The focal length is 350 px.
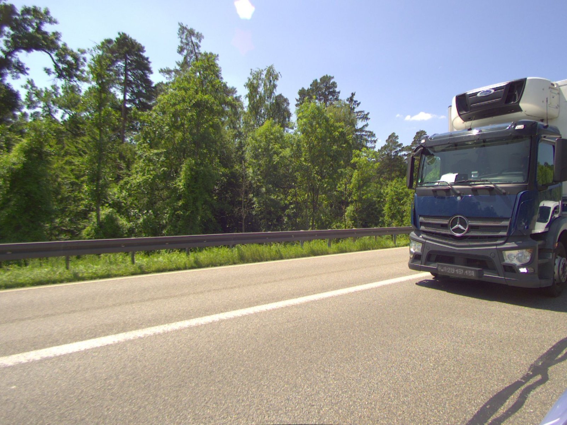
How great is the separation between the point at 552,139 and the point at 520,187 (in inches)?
34.8

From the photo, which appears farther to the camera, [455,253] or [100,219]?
[100,219]

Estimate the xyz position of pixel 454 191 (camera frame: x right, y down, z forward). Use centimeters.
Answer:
(310, -37, 622)

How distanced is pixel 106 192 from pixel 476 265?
55.6 ft

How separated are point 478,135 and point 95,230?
664 inches

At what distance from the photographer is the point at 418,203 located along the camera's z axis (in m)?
6.91

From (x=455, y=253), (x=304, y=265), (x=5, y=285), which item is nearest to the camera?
(x=455, y=253)

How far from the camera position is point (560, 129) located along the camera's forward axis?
6.04 m

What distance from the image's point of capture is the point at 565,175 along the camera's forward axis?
527 cm

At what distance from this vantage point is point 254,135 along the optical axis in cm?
2593

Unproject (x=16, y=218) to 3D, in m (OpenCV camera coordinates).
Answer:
(-12.07, 0.25, 16.61)

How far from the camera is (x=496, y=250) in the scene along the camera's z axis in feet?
18.5

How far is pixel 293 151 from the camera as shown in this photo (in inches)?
926

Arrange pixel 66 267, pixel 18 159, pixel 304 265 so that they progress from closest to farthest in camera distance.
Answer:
pixel 66 267
pixel 304 265
pixel 18 159

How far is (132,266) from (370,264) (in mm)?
5962

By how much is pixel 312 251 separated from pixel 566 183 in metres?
6.97

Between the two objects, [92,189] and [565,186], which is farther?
[92,189]

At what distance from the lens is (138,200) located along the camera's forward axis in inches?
984

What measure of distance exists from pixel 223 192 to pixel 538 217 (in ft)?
100

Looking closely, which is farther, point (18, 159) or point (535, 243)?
point (18, 159)

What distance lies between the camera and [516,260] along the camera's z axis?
556cm

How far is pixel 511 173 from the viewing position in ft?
18.7

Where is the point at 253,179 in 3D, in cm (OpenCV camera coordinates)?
(-217, -234, 2594)
